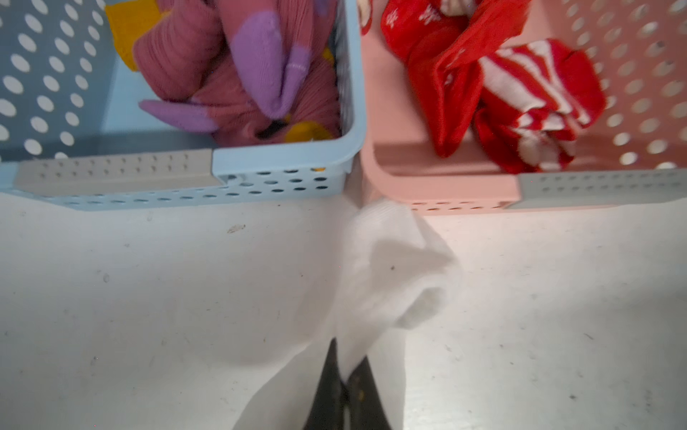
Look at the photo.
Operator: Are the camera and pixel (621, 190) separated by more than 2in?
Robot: yes
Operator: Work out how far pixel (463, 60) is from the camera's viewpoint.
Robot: The z-distance from the camera to pixel (463, 60) is 6.7in.
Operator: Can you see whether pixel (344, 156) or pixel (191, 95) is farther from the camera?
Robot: Comparing how far pixel (344, 156) and pixel (191, 95) are from the camera, the farther is pixel (191, 95).
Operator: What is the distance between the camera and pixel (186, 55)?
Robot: From where the picture was taken, pixel (186, 55) is about 5.7in away.
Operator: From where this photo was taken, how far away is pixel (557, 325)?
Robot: The range from the camera to pixel (557, 325) is 6.5in.
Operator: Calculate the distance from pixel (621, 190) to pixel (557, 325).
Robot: Going straight from pixel (621, 190) to pixel (557, 325) covers 4.3in.
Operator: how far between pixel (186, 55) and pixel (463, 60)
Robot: The segment joining pixel (186, 55) and pixel (463, 60) has a length of 7.2in.
